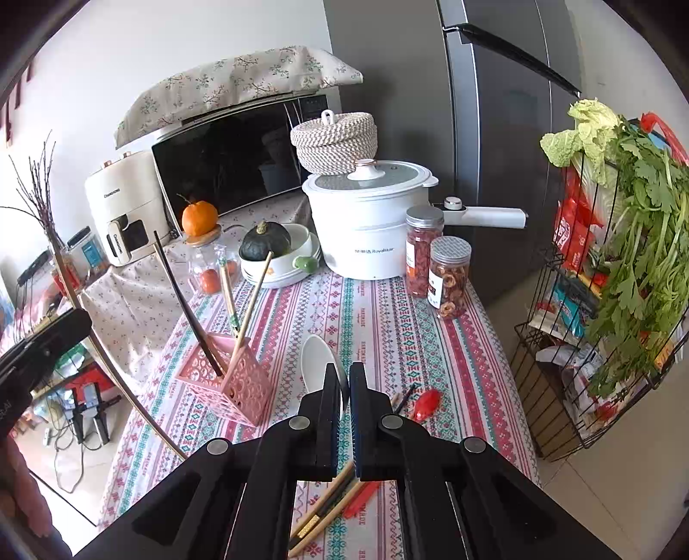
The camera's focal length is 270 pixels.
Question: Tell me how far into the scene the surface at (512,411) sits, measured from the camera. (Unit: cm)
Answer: It's 25.9 centimetres away.

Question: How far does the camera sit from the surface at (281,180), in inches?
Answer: Approximately 24.4 inches.

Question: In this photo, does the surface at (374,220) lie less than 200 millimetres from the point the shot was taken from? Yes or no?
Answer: no

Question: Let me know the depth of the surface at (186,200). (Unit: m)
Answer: The depth is 0.518 metres.

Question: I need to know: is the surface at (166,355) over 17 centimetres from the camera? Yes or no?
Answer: yes

